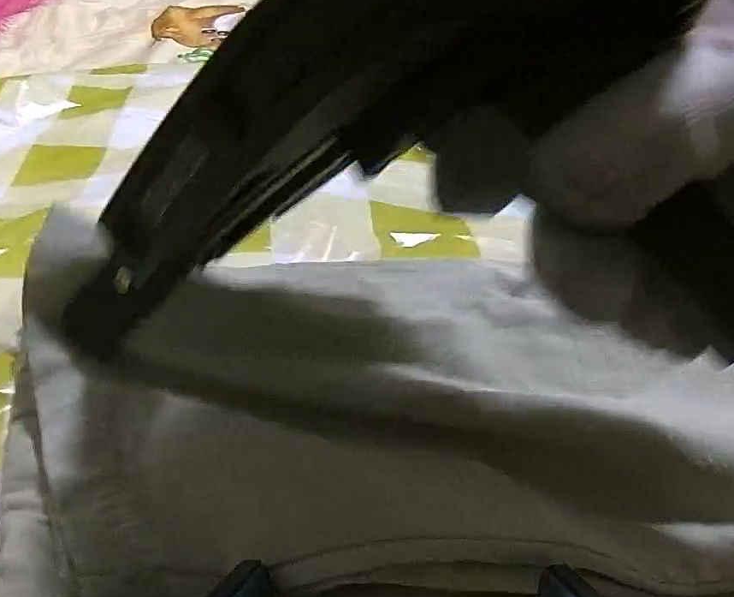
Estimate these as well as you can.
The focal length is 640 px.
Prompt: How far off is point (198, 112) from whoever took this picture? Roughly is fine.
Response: 10 centimeters

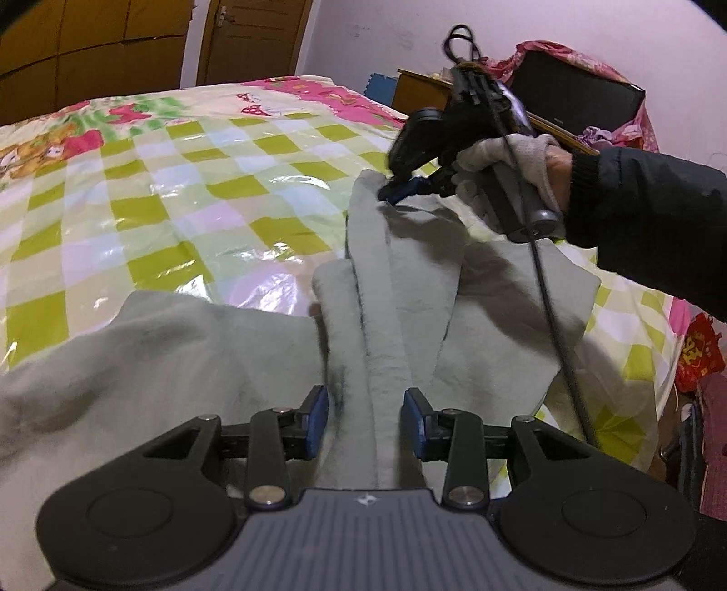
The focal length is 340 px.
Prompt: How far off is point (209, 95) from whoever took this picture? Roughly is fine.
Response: 65 centimeters

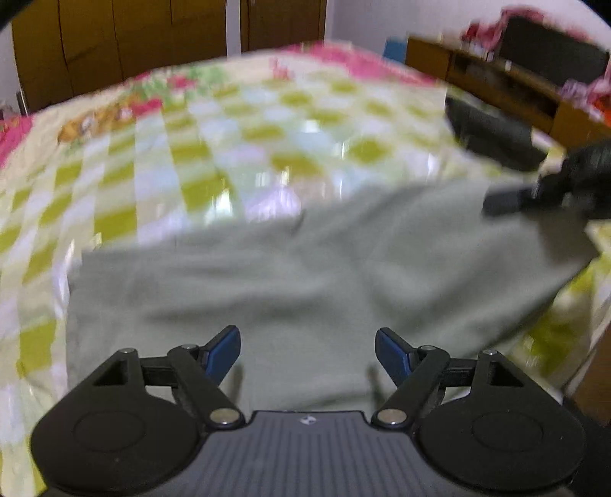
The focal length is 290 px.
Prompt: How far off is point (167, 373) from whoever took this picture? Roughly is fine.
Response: 9 centimeters

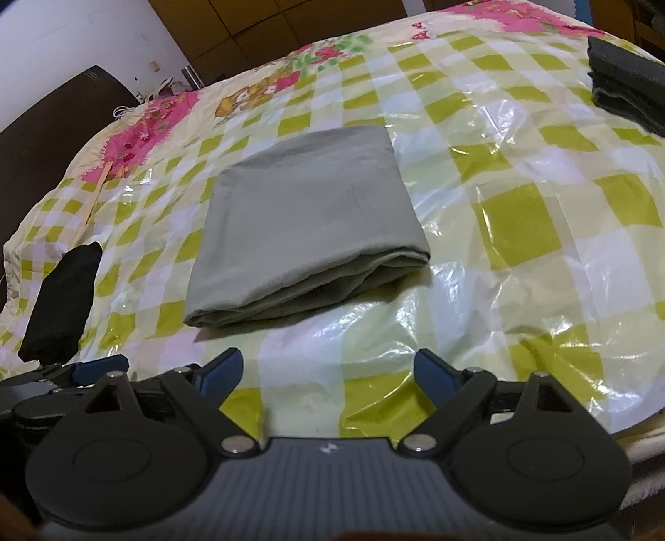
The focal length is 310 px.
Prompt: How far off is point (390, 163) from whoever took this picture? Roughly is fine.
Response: 25 centimeters

